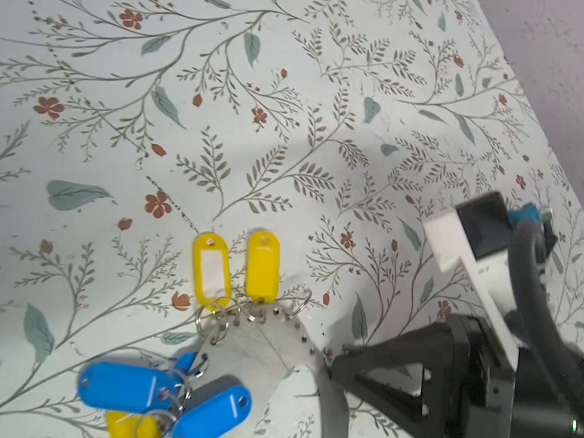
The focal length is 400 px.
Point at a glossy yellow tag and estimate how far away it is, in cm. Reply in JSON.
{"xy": [263, 252], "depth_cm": 27.6}
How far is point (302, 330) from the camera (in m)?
0.28
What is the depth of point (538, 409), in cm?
21.7
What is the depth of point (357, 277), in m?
0.31
